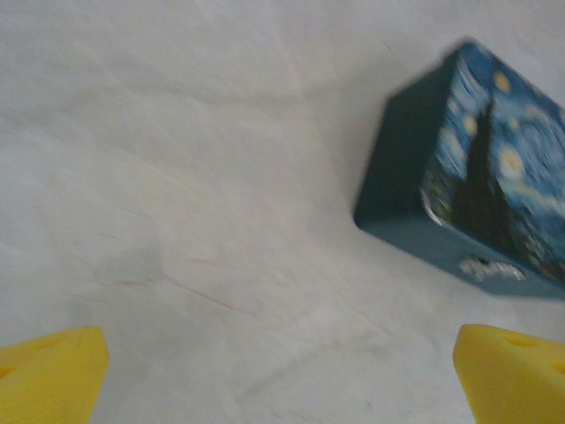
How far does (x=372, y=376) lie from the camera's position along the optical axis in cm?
24.5

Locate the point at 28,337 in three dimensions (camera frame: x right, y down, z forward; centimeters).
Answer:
(-12.7, 6.4, 17.5)

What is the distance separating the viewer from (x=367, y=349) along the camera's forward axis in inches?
9.72

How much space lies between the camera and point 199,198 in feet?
0.716

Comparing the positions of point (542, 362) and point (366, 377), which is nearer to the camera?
point (542, 362)

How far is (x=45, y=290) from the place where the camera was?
181mm

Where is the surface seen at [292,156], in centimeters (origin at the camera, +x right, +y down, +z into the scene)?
(1.1, -4.0, 24.7)

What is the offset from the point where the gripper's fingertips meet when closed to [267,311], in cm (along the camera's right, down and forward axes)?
(-0.7, 2.8, 13.1)

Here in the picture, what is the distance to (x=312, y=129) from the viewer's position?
257 millimetres

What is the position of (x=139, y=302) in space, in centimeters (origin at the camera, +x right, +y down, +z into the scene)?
(-7.8, 5.1, 19.7)

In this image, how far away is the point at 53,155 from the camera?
19.2 centimetres

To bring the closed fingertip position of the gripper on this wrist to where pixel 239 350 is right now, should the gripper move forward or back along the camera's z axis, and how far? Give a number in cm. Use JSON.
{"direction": "forward", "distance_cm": 12.1}

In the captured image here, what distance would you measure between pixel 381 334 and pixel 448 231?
0.098 metres

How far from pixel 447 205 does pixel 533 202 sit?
0.076 m

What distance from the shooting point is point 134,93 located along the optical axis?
8.39 inches

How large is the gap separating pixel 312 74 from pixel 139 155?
5.57 inches

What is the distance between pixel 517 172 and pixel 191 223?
0.691 feet

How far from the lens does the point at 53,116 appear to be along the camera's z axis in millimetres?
195

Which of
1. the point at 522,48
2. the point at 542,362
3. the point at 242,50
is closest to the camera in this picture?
the point at 542,362

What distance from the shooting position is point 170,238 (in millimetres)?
209

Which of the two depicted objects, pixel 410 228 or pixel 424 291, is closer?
pixel 410 228

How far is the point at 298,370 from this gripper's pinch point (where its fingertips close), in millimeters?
150

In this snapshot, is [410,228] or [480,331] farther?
[410,228]

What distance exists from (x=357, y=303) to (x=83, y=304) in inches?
6.91

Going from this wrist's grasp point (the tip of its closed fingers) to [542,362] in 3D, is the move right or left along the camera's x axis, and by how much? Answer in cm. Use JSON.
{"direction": "right", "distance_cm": 5.2}

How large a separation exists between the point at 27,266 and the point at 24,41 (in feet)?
0.417

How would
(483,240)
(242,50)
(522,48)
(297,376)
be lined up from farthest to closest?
(522,48), (242,50), (297,376), (483,240)
